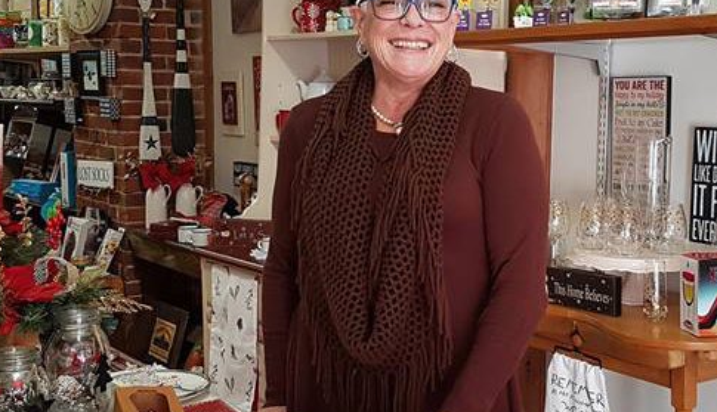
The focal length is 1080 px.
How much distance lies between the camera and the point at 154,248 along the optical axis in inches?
194

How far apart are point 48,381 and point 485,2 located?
2123 mm

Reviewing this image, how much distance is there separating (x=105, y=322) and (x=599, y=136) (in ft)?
6.16

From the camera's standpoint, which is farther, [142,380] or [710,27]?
[710,27]

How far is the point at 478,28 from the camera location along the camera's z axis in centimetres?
341

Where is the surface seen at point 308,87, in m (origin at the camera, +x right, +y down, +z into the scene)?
(-0.19, -0.46, 4.27)

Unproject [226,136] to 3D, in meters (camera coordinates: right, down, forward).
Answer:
(-0.65, -0.35, 5.45)

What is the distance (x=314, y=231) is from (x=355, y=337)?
0.21 metres

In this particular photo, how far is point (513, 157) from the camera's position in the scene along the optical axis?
1852mm

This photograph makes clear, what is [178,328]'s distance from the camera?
507 centimetres

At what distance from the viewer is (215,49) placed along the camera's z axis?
5.49 meters

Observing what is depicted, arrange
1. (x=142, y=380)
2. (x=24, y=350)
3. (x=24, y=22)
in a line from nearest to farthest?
(x=24, y=350) → (x=142, y=380) → (x=24, y=22)

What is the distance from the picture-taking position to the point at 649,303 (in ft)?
9.11

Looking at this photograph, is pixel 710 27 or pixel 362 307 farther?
pixel 710 27

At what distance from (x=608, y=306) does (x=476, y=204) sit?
1004 millimetres

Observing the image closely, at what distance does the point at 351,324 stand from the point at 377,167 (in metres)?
0.28

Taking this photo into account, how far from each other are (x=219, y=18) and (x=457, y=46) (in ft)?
7.70

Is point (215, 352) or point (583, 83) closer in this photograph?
point (583, 83)

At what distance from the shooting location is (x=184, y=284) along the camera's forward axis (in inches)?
218

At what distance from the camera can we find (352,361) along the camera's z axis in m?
1.95

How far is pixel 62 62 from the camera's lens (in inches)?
237

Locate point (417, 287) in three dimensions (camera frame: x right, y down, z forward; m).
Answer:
(0.10, 0.14, 1.86)

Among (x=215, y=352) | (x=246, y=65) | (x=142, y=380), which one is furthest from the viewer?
(x=246, y=65)
